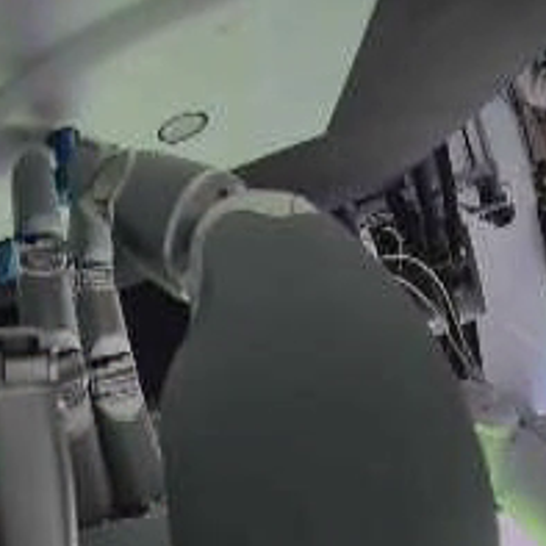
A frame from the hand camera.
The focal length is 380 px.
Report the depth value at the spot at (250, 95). around 158 millimetres
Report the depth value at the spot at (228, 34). around 110 millimetres
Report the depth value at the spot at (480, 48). around 209 millimetres
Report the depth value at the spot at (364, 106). around 237 millimetres
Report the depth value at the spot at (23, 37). around 72 millimetres
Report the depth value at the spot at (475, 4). around 158 millimetres
